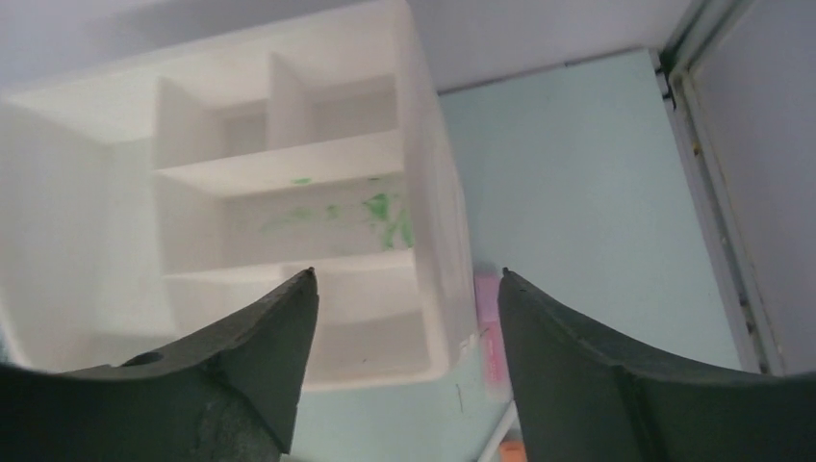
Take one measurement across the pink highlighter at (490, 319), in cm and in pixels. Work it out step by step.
Real span ≈ 11.6 cm
Edges: (486, 274), (499, 401)
Span in pixels = sqrt((499 - 486)^2 + (401 - 274)^2) = 128 px
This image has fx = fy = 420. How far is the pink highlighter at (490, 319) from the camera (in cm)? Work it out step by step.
Depth = focal length * real span / span in pixels = 420 * 11.6 / 128 = 38.1 cm
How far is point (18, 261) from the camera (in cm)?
21.6
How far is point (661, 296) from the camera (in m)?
0.38
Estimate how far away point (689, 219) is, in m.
0.38
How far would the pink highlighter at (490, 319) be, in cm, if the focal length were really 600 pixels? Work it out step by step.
Depth = focal length * real span / span in pixels = 600 * 11.6 / 128 = 54.4 cm
